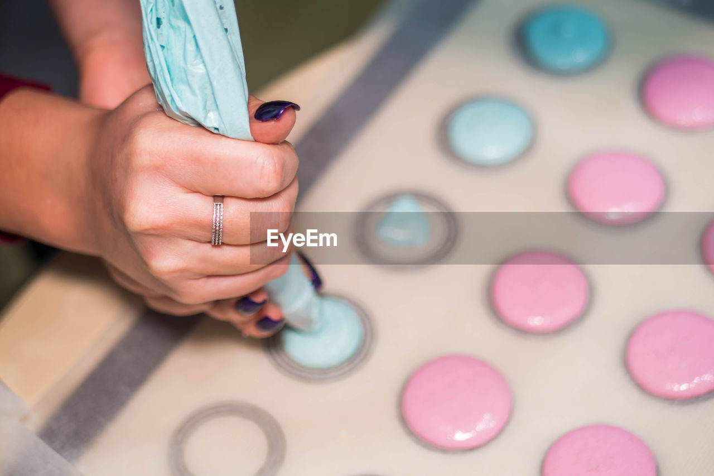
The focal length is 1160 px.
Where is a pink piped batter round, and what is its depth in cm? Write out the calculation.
Location: (598, 453)
Edges: (545, 455), (651, 453)
Apparent size = sqrt((651 - 545)**2 + (455 - 453)**2) = 106 px
Real size ~ 3.9 cm
Depth = focal length * real size / apparent size = 1160 * 3.9 / 106 = 42.7 cm
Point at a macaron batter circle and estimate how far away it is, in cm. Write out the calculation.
Location: (456, 402)
Edges: (401, 404), (510, 401)
Apparent size = sqrt((510 - 401)**2 + (404 - 401)**2) = 109 px
Real size ~ 4.2 cm
Depth = focal length * real size / apparent size = 1160 * 4.2 / 109 = 44.7 cm
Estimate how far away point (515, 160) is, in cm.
52.4
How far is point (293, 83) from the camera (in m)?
0.568
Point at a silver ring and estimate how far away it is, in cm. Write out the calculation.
Location: (217, 221)
Edges: (216, 246), (218, 195)
Apparent size = sqrt((218 - 216)**2 + (246 - 195)**2) = 51 px
Real size ~ 1.8 cm
Depth = focal length * real size / apparent size = 1160 * 1.8 / 51 = 40.9 cm
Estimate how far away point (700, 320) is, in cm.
45.5
